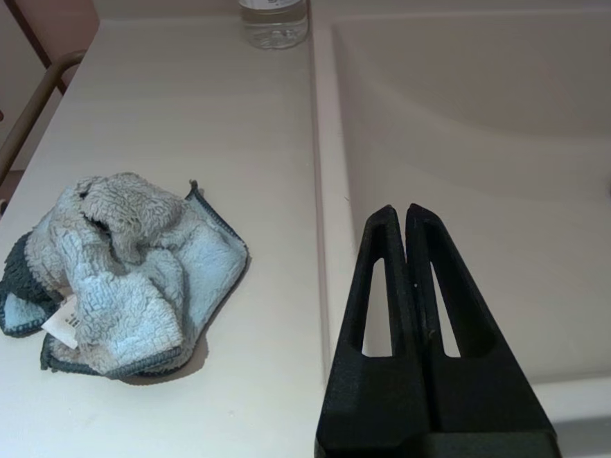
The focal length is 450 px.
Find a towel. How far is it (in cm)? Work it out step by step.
Location: (134, 247)
Opposite edges: (40, 366), (201, 196)
Apparent size = √((201 - 40)² + (366 - 196)²) = 234 px
Physical size ≈ 14.2 cm
Depth = focal length × physical size / apparent size = 450 × 14.2 / 234 = 27.3 cm
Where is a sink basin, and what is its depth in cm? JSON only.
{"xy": [491, 104], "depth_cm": 44.1}
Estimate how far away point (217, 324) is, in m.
0.27
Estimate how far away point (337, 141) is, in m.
0.28
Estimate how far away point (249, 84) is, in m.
0.42
